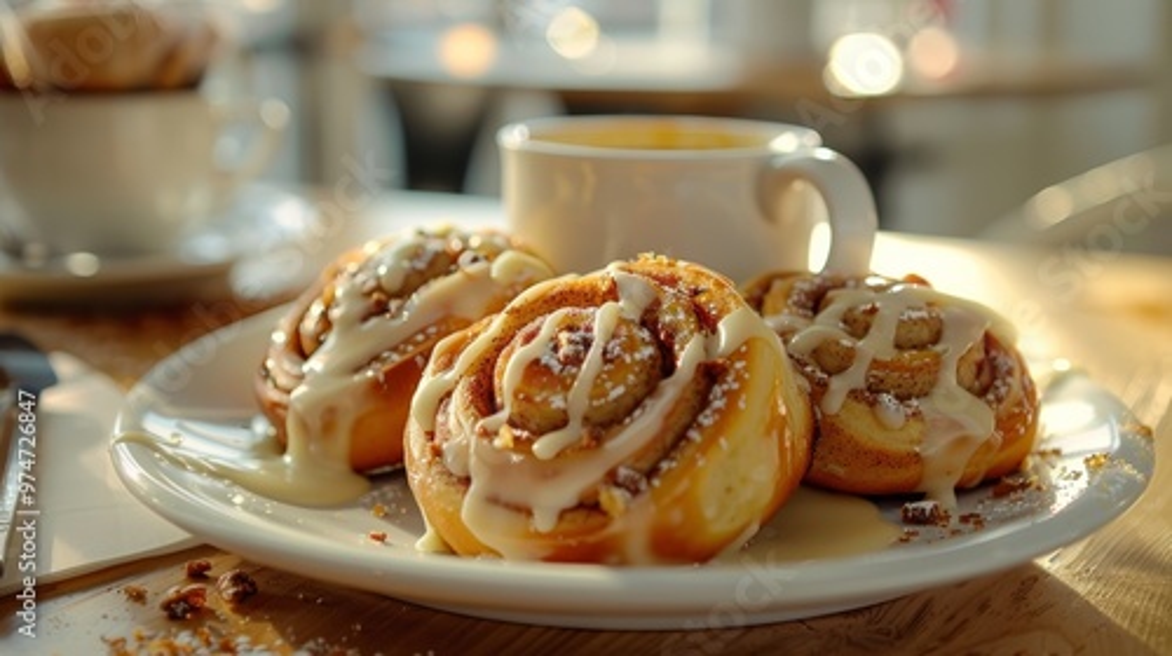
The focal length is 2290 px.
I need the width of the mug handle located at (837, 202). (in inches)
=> 1.2
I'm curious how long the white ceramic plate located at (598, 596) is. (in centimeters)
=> 22.3
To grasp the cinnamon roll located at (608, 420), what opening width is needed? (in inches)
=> 3.6
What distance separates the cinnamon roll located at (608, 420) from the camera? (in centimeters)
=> 53.0
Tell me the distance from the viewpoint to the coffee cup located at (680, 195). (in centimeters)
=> 69.7
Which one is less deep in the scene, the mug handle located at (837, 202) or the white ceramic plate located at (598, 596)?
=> white ceramic plate
